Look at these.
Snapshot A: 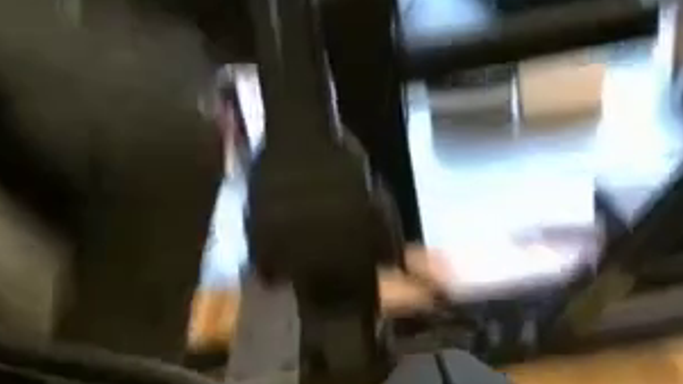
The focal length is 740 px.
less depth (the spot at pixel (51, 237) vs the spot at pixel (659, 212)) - The spot at pixel (51, 237).
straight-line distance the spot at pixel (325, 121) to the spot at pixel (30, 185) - 345 mm.
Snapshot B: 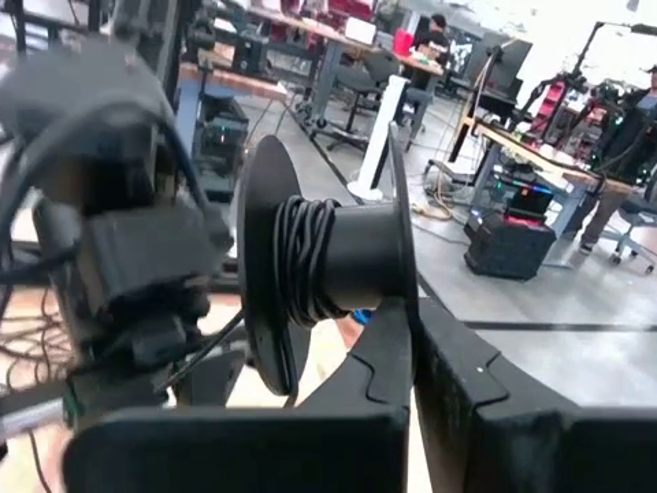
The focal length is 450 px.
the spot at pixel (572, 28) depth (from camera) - 4146 mm.
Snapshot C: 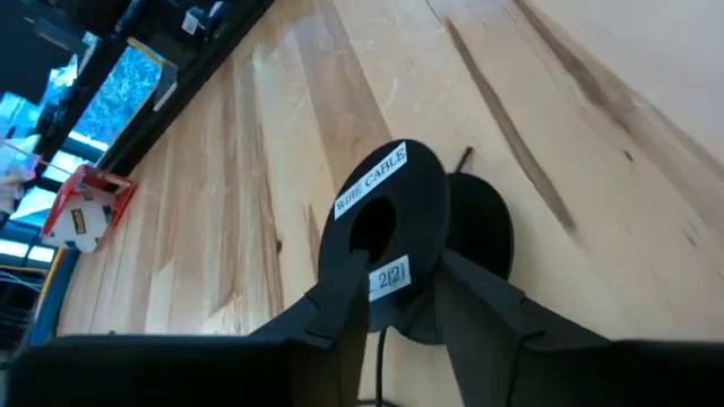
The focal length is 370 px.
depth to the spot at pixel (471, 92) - 173 mm.
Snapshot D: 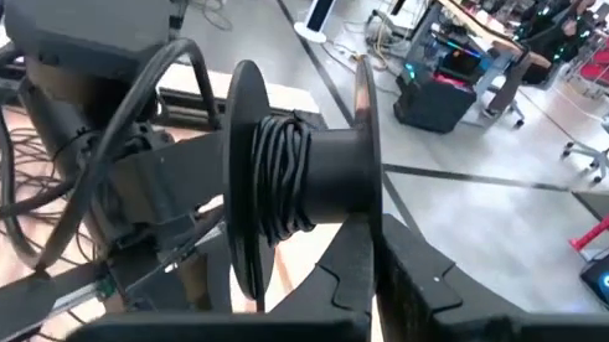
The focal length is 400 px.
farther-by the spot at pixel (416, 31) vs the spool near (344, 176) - 3720 mm.
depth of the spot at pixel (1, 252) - 391 mm.
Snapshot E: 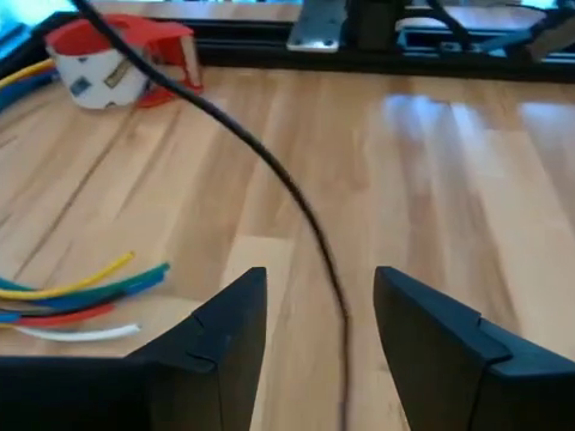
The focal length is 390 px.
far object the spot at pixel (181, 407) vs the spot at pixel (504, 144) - The spot at pixel (504, 144).
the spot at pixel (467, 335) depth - 64 mm.
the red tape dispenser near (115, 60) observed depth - 330 mm.
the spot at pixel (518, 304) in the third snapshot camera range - 69 mm.
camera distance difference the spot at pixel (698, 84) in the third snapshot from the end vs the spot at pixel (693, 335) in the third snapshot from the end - 20 mm.
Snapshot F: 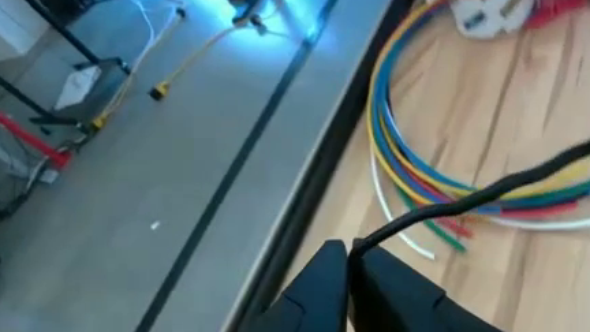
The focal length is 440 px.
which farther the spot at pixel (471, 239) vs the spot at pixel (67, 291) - The spot at pixel (67, 291).
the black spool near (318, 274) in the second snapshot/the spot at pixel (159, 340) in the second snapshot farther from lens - The spot at pixel (159, 340) in the second snapshot.
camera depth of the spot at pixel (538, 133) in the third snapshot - 144 mm.
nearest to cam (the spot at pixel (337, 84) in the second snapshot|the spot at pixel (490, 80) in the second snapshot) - The spot at pixel (490, 80) in the second snapshot.
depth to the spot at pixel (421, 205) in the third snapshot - 108 mm.
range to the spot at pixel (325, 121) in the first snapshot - 426 mm.
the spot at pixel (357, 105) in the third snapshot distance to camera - 227 mm.
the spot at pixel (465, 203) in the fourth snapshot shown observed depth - 2438 mm.
